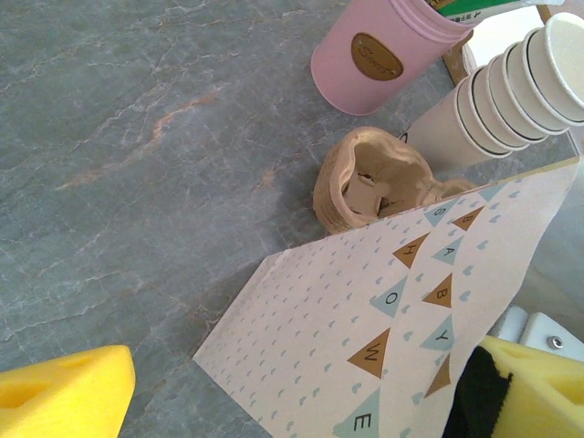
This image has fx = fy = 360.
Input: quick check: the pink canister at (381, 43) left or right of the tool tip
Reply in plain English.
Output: For the pink canister at (381, 43), it's right.
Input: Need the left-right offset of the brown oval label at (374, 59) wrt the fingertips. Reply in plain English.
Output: Roughly 7.8 centimetres to the right for the brown oval label at (374, 59).
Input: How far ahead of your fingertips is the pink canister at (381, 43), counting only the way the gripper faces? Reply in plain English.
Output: Something like 29.6 centimetres.
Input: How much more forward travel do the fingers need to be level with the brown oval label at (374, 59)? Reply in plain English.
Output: About 30.9 centimetres.
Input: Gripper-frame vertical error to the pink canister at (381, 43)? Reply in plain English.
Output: It's 7.5 centimetres up.
